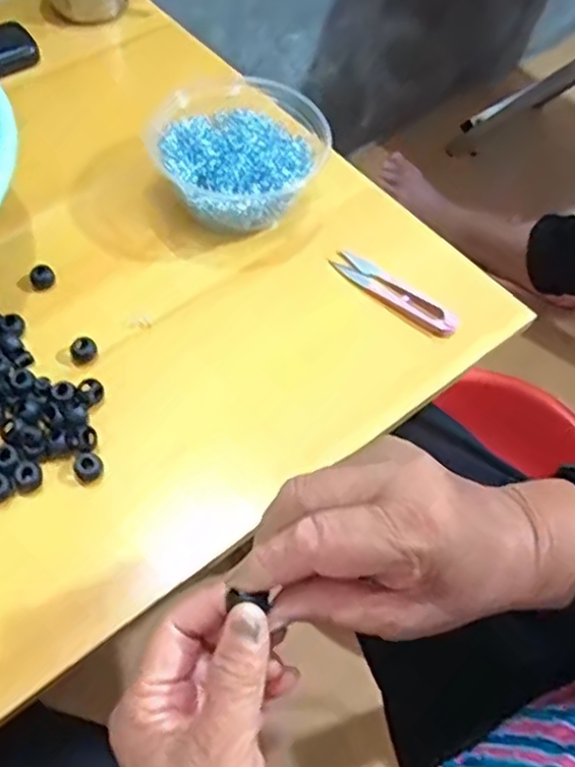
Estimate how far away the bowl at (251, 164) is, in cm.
53.4
